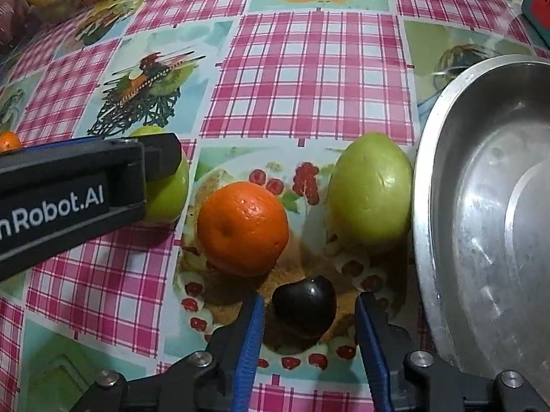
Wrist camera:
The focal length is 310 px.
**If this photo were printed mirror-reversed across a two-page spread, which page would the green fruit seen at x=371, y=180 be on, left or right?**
left

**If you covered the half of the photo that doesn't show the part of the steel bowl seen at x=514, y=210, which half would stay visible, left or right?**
right

